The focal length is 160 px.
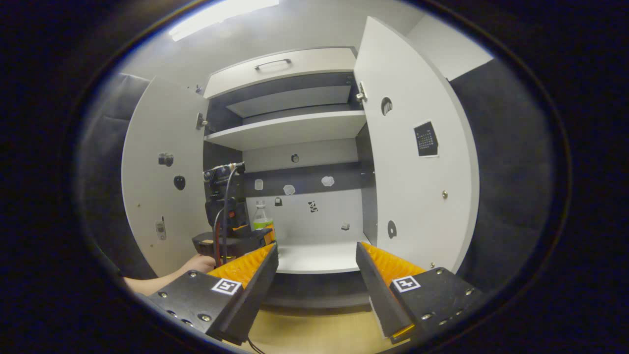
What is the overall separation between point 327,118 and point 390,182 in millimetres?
239

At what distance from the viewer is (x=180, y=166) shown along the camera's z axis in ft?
0.882

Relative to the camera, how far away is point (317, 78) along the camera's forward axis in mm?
382

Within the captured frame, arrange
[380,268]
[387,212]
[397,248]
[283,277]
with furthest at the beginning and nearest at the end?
[283,277], [387,212], [397,248], [380,268]

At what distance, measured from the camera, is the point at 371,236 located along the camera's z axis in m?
0.485

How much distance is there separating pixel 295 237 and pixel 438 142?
659 millimetres

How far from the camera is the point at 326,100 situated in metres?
0.561

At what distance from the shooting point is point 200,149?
35.4 cm

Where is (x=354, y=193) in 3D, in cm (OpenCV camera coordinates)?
(16.2, 6.1, 63.2)

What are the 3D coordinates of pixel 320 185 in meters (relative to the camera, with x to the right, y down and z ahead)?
(0.021, 0.020, 0.638)

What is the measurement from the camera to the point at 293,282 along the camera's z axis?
542mm

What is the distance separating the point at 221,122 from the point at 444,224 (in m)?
0.658

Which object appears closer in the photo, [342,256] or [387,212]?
[387,212]

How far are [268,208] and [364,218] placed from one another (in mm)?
409

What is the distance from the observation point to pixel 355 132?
51.7 cm

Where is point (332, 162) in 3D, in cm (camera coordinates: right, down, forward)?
(6.9, -8.2, 63.2)

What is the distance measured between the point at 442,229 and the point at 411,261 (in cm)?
9.4

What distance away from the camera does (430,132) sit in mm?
129

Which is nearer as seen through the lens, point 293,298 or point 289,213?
point 293,298

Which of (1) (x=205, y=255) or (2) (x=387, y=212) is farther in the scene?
(2) (x=387, y=212)

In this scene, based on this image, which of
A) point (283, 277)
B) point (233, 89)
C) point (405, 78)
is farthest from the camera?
point (283, 277)

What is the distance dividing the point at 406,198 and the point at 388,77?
0.217 metres

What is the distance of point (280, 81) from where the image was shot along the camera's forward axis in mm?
382
